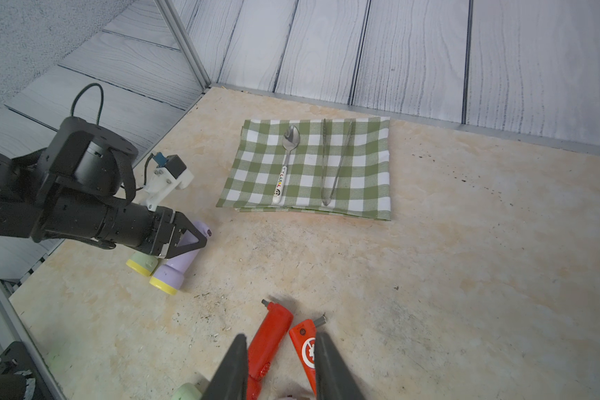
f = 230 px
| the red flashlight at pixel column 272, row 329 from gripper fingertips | 24.4 centimeters. |
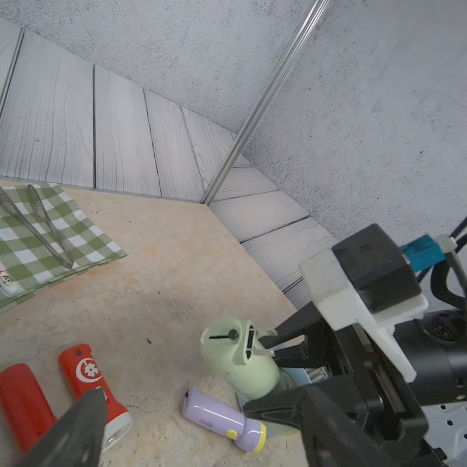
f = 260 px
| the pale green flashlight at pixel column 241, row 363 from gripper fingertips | 9.4 centimeters. |
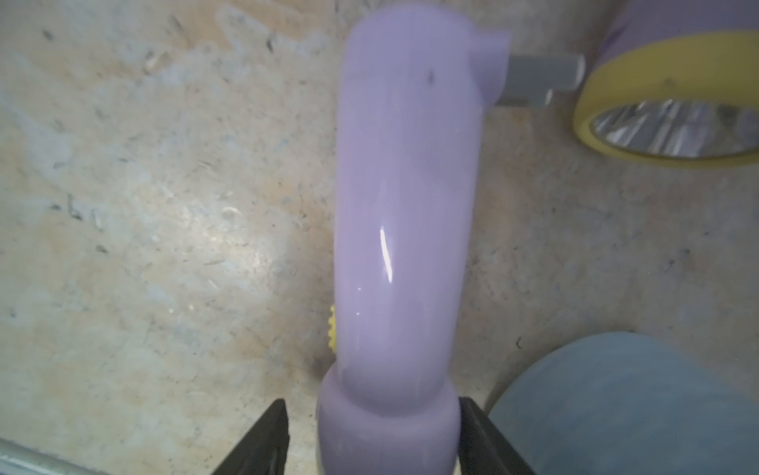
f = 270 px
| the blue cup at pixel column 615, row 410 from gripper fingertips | 8.0 centimeters. |
